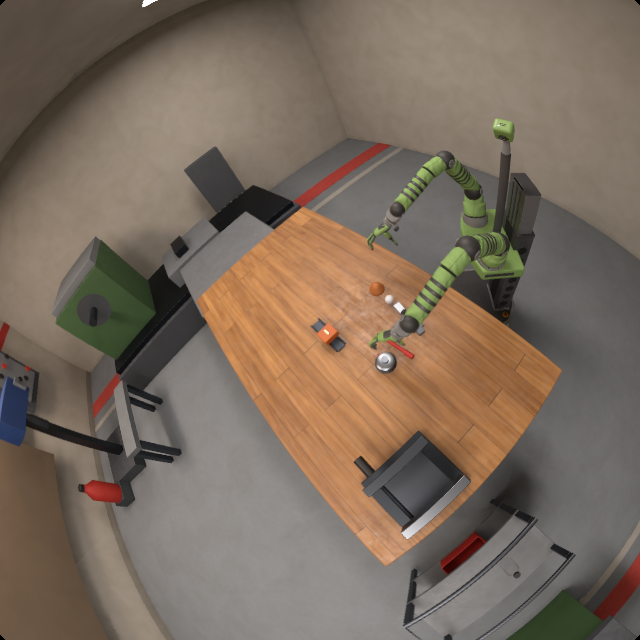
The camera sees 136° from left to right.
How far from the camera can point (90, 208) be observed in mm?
2658

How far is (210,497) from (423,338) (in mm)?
2382

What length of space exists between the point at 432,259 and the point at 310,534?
2742mm

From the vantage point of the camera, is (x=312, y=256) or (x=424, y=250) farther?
(x=424, y=250)

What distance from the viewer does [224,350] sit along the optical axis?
1722mm

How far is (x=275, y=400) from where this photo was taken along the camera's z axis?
4.644 feet

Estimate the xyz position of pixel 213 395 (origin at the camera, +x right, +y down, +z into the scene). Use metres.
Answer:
(-1.128, 0.799, 2.638)

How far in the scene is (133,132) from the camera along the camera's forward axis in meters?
2.46

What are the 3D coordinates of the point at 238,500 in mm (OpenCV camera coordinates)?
(-732, 1622, 1979)

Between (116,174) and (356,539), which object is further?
(116,174)

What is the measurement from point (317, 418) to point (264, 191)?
10.513 ft

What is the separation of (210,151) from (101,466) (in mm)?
4849

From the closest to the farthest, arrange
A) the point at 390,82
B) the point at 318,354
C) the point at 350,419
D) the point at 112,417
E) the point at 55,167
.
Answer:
the point at 350,419 → the point at 318,354 → the point at 55,167 → the point at 390,82 → the point at 112,417

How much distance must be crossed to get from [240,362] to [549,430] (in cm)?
232.1

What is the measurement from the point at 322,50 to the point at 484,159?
3.20 m

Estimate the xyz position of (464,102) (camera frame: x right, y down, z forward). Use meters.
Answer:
(1.802, -2.712, 2.253)

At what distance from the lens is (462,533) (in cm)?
130.7

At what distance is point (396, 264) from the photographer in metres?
1.58

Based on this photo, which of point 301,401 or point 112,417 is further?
point 112,417

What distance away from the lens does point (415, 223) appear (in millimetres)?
2843

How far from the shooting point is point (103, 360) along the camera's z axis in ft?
12.78

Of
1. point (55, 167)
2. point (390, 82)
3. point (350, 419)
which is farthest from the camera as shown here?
point (390, 82)

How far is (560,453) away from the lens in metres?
1.28
